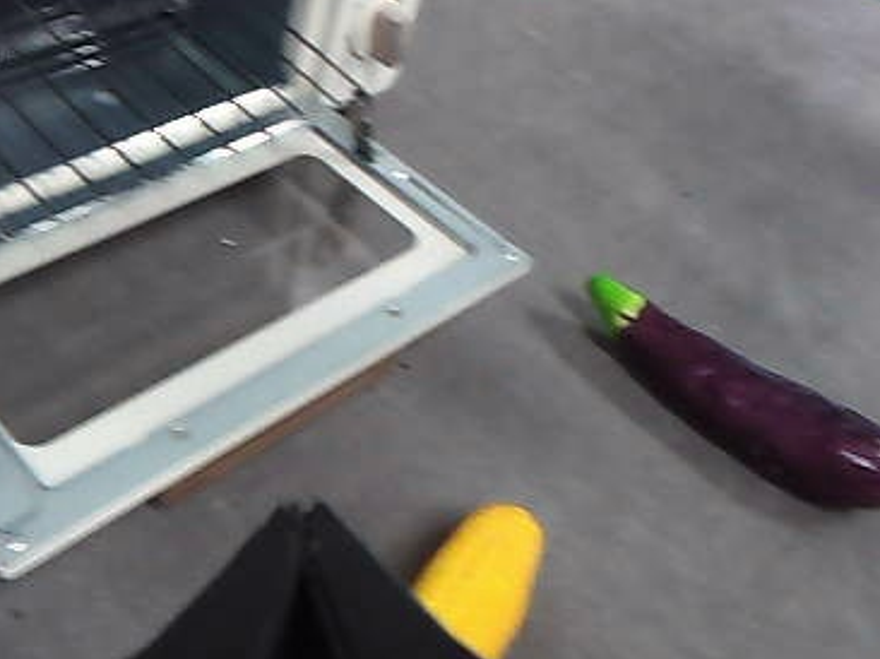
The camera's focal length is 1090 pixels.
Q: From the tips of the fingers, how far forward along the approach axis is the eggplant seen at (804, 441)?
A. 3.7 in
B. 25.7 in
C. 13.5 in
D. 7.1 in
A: C. 13.5 in
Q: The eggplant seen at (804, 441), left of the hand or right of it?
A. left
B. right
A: B. right
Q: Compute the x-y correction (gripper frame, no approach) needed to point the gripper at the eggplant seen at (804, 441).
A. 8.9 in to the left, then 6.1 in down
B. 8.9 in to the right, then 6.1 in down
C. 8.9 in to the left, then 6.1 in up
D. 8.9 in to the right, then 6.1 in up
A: B. 8.9 in to the right, then 6.1 in down
